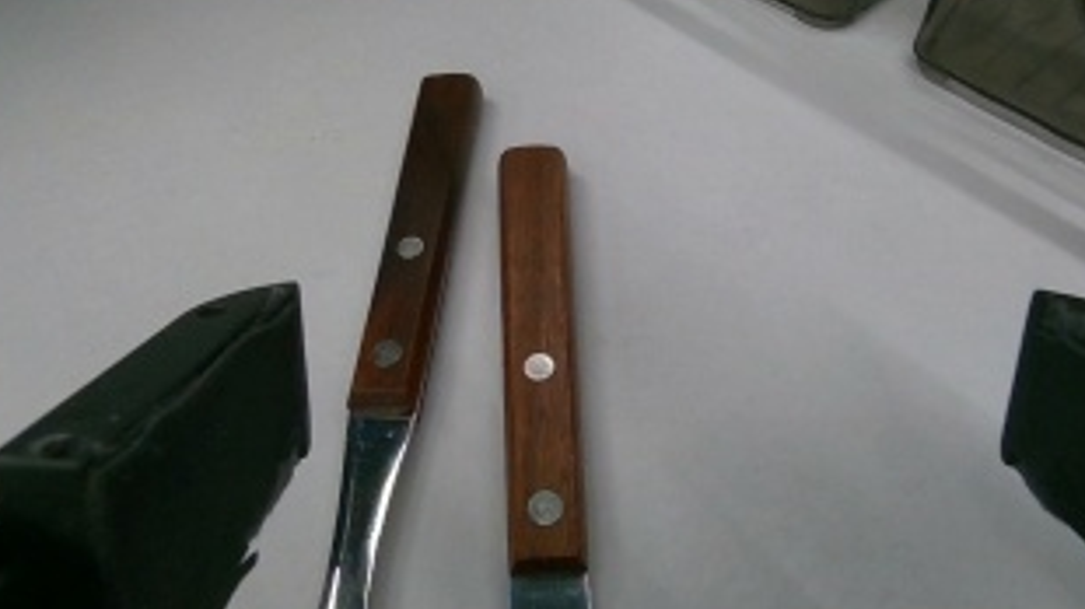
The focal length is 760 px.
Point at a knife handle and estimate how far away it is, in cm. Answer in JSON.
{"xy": [400, 334], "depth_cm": 15.0}
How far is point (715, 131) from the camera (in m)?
0.197
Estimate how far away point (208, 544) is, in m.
0.067
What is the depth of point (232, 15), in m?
0.242
